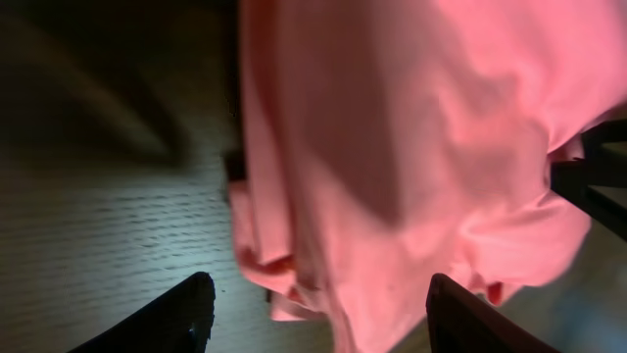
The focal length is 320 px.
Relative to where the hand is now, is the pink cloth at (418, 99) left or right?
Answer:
right
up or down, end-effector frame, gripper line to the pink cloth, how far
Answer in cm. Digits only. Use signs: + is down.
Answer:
-5.0
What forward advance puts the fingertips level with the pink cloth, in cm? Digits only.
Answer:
3.0
